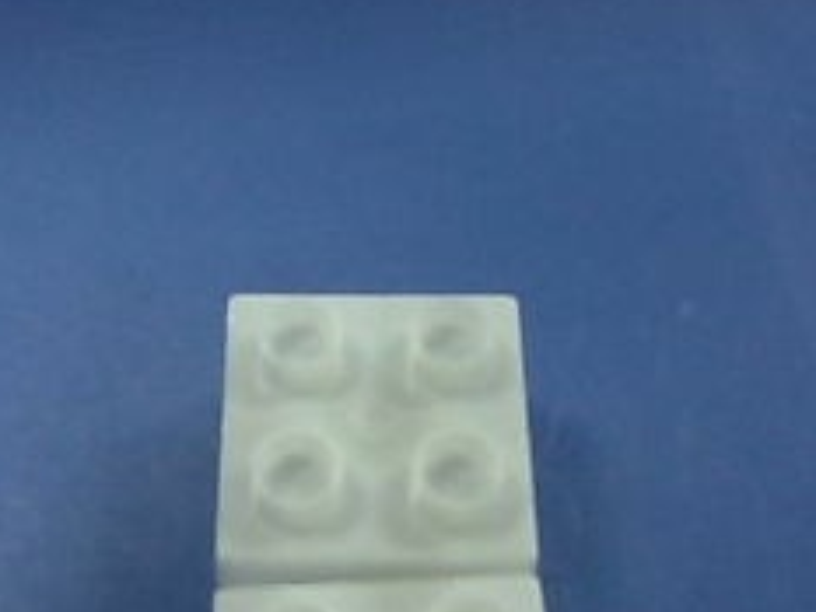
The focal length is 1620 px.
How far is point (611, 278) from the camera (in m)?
0.204
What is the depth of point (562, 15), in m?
0.233
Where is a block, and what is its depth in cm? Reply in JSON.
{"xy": [376, 410], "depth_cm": 16.9}
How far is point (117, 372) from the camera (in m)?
0.195
